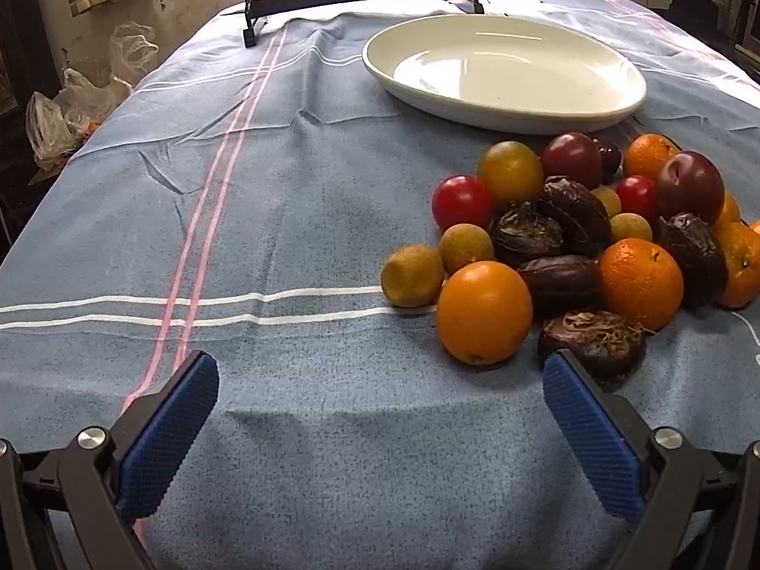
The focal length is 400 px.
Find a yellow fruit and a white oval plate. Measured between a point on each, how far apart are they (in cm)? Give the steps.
Yellow fruit: at (411, 276), depth ~ 16.3 cm
White oval plate: at (490, 72), depth ~ 34.4 cm
Offset in the image plane ~ 20.0 cm
Depth offset = 34.4 - 16.3 = 18.1 cm
Distance = sqrt(offset in the image plane**2 + depth offset**2) = sqrt(20.0**2 + 18.1**2) = 27.0 cm
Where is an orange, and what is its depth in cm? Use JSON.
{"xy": [641, 276], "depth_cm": 13.9}
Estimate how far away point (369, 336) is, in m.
0.165
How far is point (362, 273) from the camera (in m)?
0.192
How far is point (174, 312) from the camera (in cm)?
18.0
